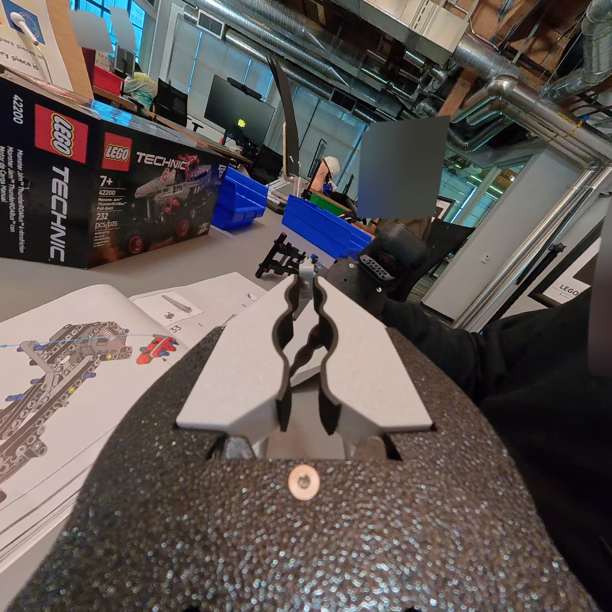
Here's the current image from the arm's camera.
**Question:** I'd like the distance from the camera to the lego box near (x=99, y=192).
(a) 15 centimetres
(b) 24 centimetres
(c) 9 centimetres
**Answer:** (b)

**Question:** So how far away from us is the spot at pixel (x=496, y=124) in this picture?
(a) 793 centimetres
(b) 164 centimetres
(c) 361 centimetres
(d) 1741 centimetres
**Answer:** (c)

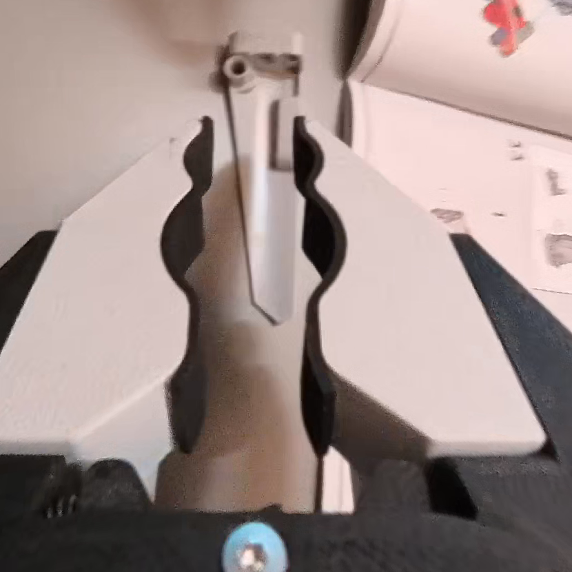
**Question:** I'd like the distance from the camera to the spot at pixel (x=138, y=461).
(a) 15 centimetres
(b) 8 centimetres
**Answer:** (b)

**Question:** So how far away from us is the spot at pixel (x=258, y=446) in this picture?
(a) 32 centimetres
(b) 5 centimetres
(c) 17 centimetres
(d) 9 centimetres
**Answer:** (c)

